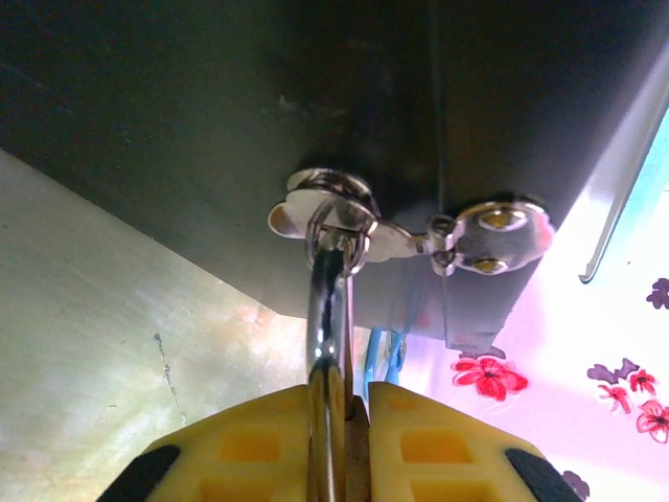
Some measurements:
The spot at (x=53, y=111) is at a depth of 51 millimetres.
The padlock seen at (x=327, y=303) and the spot at (x=53, y=111) sit about 43 millimetres from each other.
When the spot at (x=630, y=208) and the padlock seen at (x=327, y=303) are compared by camera distance, the farther is the spot at (x=630, y=208).
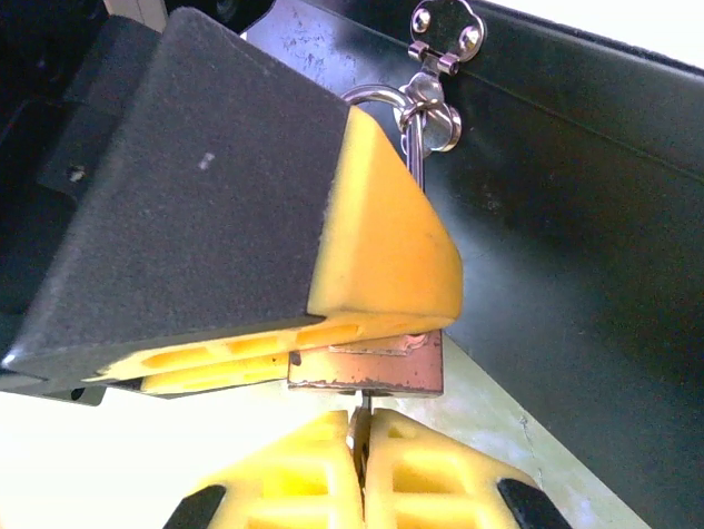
The spot at (x=254, y=424) is at a depth of 192 millimetres.
The key seen at (x=358, y=412) and the padlock seen at (x=367, y=372) sit about 14 millimetres from each other.
When the key seen at (x=358, y=412) and the spot at (x=320, y=173) are compared by camera distance, the farther is the key seen at (x=358, y=412).
